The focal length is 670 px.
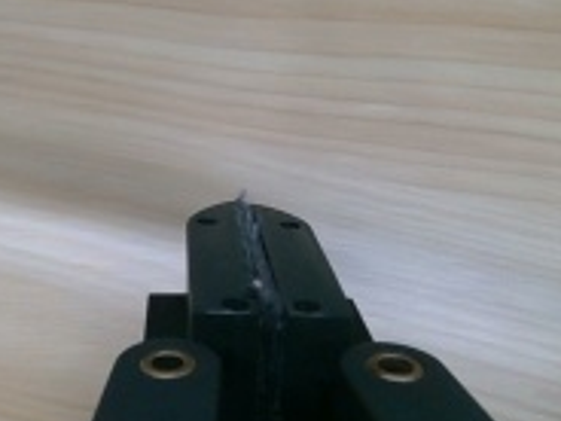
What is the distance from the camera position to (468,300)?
0.429ft

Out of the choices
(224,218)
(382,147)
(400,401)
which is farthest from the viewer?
(382,147)

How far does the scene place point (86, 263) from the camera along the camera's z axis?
0.411 ft

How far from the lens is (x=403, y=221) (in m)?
0.14

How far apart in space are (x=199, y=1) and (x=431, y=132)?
0.06 metres

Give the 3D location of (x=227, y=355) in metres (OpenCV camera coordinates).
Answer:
(-0.006, 0.017, 0.076)

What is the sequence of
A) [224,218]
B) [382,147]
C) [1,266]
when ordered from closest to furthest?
[224,218], [1,266], [382,147]

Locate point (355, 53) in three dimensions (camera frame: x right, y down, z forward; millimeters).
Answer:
(16, -36, 156)

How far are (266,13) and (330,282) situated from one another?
0.09 meters

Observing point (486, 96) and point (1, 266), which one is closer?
point (1, 266)

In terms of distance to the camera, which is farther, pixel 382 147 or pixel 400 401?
pixel 382 147

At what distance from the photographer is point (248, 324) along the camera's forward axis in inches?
3.01

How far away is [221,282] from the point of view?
0.08 meters

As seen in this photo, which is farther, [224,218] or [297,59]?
[297,59]

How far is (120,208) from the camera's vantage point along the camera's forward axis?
0.432ft

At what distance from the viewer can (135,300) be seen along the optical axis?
0.12m

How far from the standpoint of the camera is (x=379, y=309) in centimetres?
12.8

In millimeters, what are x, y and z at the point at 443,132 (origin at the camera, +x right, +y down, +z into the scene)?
(34, -16, 148)

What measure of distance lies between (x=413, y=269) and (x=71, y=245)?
0.07m

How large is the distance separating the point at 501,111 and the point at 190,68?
6.9 cm

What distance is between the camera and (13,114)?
139 mm

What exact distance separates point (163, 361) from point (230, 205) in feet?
0.13
